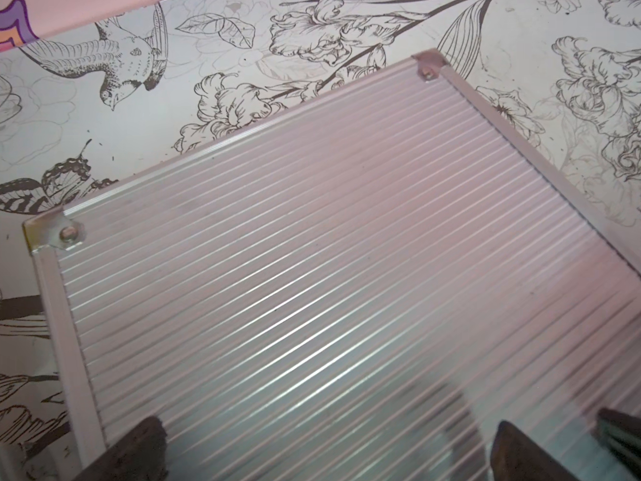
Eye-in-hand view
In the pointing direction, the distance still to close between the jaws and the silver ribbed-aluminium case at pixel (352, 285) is 0.041 metres.
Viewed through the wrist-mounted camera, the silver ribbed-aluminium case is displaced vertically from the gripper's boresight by 0.023 metres up.
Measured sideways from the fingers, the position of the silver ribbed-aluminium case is 0.009 metres to the right.
